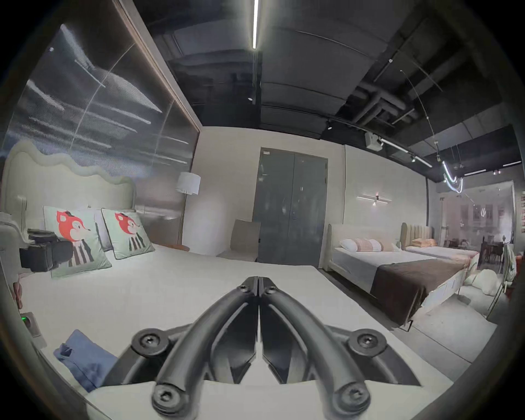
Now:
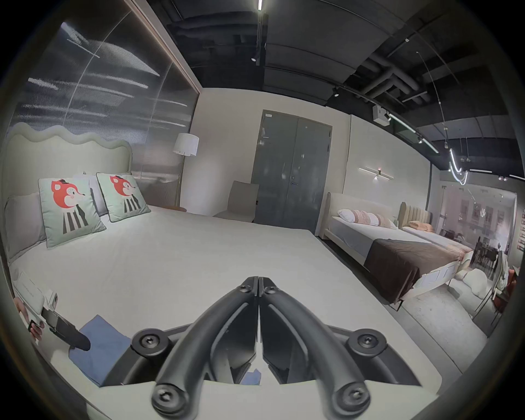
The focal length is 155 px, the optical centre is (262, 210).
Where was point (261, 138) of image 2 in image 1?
[260, 175]
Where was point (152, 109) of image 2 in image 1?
[155, 145]
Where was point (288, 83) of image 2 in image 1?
[283, 120]
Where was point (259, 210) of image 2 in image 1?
[262, 248]
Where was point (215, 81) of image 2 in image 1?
[214, 119]
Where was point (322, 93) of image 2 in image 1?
[316, 127]
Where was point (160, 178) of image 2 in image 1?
[163, 214]
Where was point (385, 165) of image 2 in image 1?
[382, 190]
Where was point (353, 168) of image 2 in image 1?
[351, 197]
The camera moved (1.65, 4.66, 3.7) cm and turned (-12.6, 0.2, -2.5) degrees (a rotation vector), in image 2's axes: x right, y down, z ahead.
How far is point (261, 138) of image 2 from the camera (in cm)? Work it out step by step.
Same point in image 1: (260, 175)
Lens distortion: too large to triangulate
Depth by eye ≈ 271.6 cm
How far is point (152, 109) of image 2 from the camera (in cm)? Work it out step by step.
Same point in image 1: (155, 145)
Lens distortion: too large to triangulate
Depth by eye ≈ 140.2 cm
